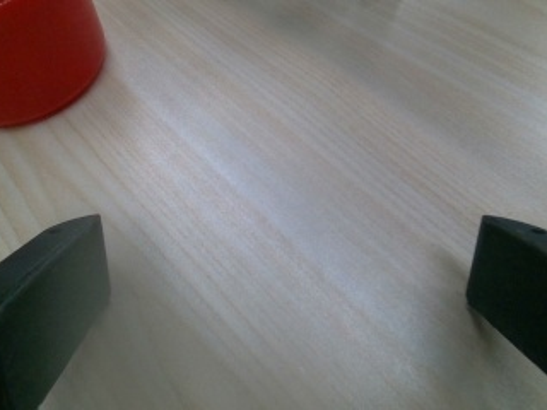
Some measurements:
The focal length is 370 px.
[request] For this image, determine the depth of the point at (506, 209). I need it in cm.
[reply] 11.3 centimeters.
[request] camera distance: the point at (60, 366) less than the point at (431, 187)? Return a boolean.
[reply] True
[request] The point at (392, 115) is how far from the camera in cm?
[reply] 12.7 centimeters.
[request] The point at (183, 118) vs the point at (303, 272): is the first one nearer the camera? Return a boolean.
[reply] False
